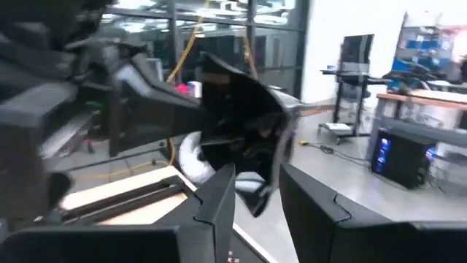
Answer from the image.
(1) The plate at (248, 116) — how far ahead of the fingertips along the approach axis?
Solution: around 6 cm
